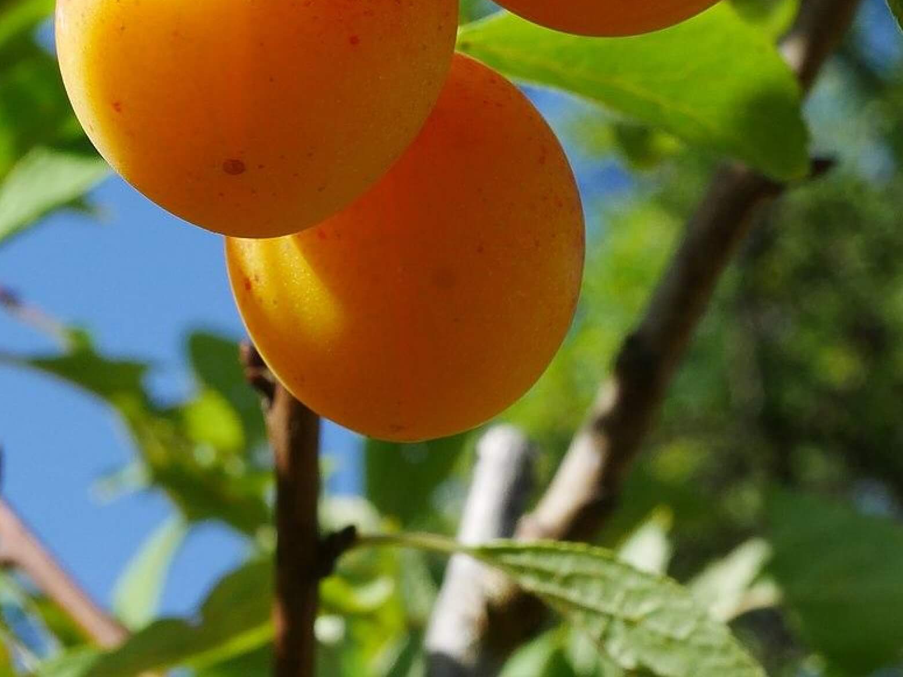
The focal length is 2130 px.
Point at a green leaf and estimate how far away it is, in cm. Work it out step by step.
Pixel: (666, 80)
Endpoints: (461, 30), (800, 113)
Size in pixels = √((800 − 461)² + (113 − 30)²) = 349 px
Real size ≈ 3.3 cm
Distance from the camera = focal length × real size / size in pixels = 2130 × 3.3 / 349 = 20.1 cm
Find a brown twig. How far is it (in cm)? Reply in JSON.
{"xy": [680, 297], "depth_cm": 26.4}
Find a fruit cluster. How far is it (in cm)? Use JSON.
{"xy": [353, 4], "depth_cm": 14.2}
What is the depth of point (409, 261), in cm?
15.8
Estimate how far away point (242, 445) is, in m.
0.357
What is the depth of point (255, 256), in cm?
16.3
